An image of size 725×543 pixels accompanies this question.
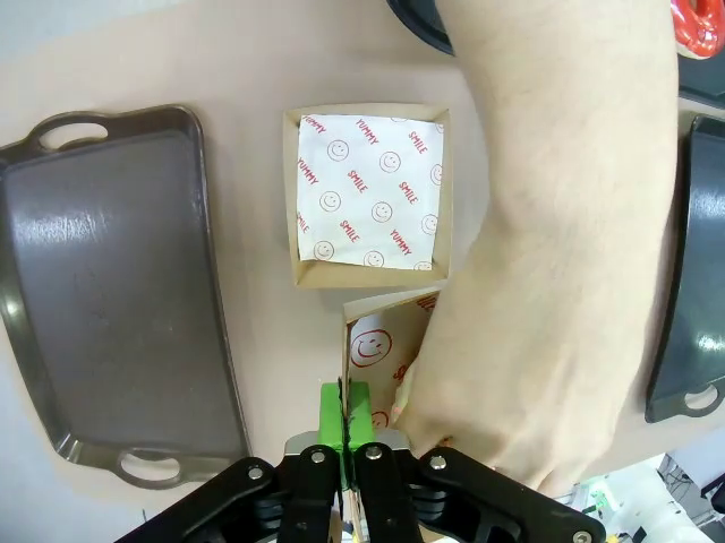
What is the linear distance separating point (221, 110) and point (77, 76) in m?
0.16

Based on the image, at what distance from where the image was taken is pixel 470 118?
334mm

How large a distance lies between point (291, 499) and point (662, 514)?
82.4 cm

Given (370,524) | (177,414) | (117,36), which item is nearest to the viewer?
(370,524)

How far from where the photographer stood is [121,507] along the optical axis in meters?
0.46

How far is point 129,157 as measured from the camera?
32.5 cm

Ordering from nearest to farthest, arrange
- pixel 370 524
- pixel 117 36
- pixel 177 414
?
pixel 370 524 → pixel 117 36 → pixel 177 414

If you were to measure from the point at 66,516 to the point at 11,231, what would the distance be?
51.5 centimetres

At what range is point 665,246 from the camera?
378 mm

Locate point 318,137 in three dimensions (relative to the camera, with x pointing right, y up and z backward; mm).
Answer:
(-31, 120, -332)

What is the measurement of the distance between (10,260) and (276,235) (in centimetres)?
31.6

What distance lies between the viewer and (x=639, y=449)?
479 mm

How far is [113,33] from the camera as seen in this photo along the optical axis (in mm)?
291

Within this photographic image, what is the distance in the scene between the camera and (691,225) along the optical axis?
1.207 ft

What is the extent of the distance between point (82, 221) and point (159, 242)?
90mm

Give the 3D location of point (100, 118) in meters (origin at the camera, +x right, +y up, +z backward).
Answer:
(-0.223, 0.141, -0.292)

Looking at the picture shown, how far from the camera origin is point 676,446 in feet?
1.61

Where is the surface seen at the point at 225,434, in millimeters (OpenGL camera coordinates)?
(-143, -172, -416)

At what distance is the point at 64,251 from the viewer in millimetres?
347

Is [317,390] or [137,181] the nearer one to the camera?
[137,181]

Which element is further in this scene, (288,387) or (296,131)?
(288,387)

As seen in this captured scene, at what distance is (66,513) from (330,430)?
2.356 ft

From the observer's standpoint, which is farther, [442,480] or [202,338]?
[202,338]
